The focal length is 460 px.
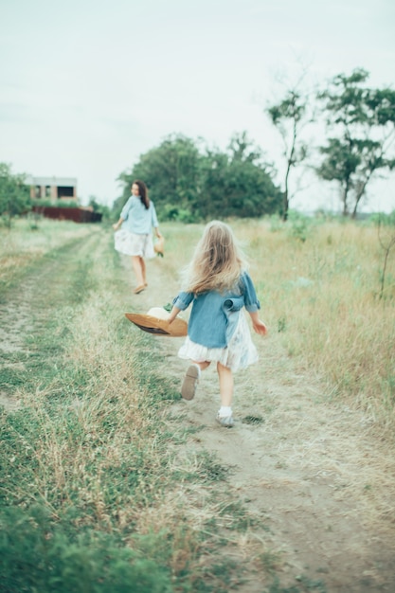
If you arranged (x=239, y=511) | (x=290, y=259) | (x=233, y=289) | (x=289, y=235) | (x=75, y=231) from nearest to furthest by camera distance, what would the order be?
(x=239, y=511), (x=233, y=289), (x=290, y=259), (x=289, y=235), (x=75, y=231)

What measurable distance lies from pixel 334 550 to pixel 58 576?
1.36 meters

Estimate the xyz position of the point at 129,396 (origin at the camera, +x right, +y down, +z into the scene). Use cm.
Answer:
(-56, 83, 379)

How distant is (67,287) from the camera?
9.02m

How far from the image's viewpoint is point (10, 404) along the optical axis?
369 centimetres

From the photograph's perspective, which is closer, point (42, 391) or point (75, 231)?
point (42, 391)

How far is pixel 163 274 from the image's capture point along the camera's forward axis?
11.5 meters

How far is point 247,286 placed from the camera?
384 cm

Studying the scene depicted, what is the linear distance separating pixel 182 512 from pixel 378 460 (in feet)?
5.05

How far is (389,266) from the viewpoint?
27.6 feet

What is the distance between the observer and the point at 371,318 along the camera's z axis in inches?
225

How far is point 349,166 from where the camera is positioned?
32500mm

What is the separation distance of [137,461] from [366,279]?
5954 millimetres

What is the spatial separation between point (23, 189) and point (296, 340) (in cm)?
2105

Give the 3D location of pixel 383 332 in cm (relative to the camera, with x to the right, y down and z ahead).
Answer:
(213, 42, 527)

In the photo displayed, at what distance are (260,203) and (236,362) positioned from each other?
107ft

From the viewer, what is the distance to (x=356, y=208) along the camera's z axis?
32.3 m

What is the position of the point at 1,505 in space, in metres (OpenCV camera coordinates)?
(-1.05, 1.11, 2.45)

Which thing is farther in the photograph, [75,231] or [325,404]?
[75,231]

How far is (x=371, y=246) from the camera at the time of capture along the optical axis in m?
10.3

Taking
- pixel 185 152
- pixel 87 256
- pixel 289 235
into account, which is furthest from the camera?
pixel 185 152

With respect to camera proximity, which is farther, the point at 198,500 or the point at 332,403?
the point at 332,403

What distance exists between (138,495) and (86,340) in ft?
8.83
